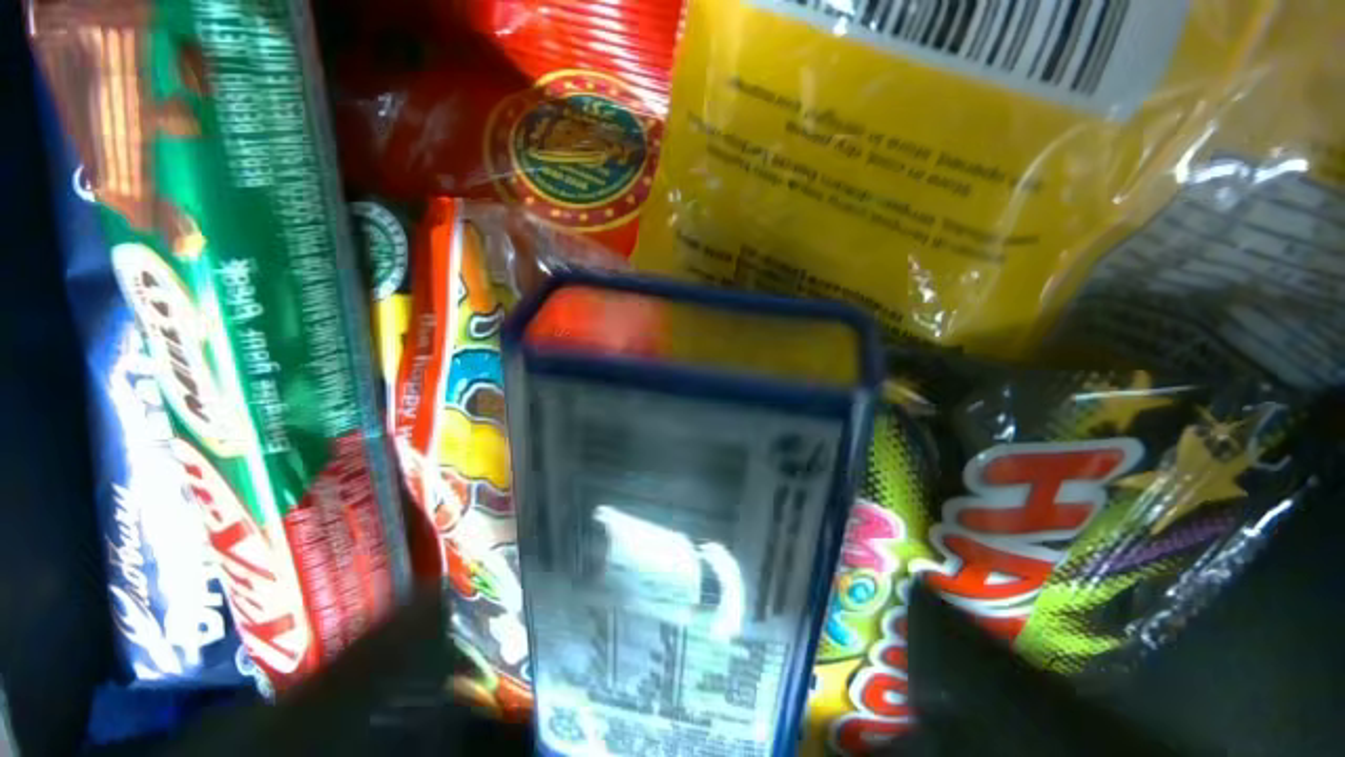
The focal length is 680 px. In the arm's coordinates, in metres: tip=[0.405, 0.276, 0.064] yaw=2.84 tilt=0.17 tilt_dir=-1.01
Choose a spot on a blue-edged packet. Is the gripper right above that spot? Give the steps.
Blue-edged packet: pixel (673, 524)
Where the gripper would land: (664, 626)
Gap right in the picture ≈ 0.003 m
Gap up in the picture ≈ 0.025 m
Picture right, in the arm's axes = (cos(yaw), sin(yaw)) = (cos(2.84), sin(2.84)) = (-0.955, 0.297)
Picture up, in the arm's axes = (-sin(yaw), cos(yaw)) = (-0.297, -0.955)
Move = gap right * picture right + gap up * picture up = 0.003 * (-0.955, 0.297) + 0.025 * (-0.297, -0.955) = (-0.010, -0.023) m
Goal = tip + move = (0.405, 0.276) + (-0.010, -0.023) = (0.395, 0.253) m
Length of the move = sqrt((-0.010)^2 + (-0.023)^2) = 0.025 m
Lined up (within 0.02 m)? 0.025 >= 0.02, so no
